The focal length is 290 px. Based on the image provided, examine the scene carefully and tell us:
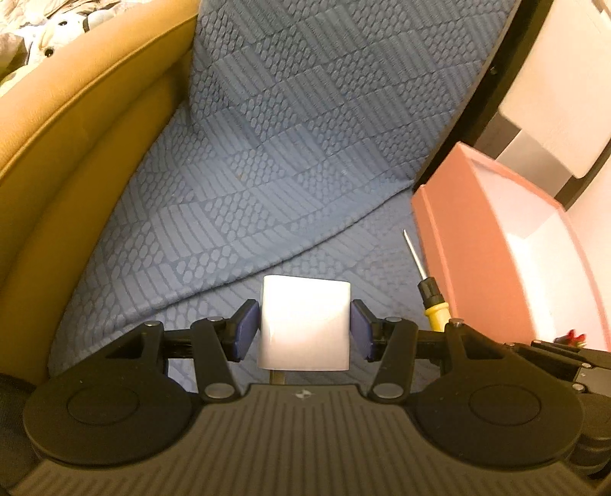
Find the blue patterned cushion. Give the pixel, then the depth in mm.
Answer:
[267, 183], 340 mm

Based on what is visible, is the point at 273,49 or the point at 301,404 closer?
the point at 301,404

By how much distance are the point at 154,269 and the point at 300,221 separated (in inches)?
6.42

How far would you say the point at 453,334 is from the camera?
85 mm

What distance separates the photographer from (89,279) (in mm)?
203

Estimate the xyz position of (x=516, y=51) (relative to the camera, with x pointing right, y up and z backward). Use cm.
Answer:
(27.1, 23.9, -22.8)

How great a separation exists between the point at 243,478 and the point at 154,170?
0.328m

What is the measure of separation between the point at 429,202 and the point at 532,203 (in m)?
0.226

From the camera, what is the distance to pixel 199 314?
0.225 m

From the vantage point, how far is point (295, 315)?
133mm

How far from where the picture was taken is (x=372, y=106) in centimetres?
33.9

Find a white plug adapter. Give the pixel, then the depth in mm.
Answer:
[304, 322], 132 mm

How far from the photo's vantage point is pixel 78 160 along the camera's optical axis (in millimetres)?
189

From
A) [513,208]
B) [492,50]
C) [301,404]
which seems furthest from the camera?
[513,208]

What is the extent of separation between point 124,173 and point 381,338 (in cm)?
30.6

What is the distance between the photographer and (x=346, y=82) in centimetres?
31.8

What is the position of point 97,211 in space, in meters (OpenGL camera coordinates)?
(-0.209, 0.027, -0.233)

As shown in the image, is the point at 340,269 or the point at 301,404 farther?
the point at 340,269

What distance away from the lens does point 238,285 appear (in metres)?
0.253
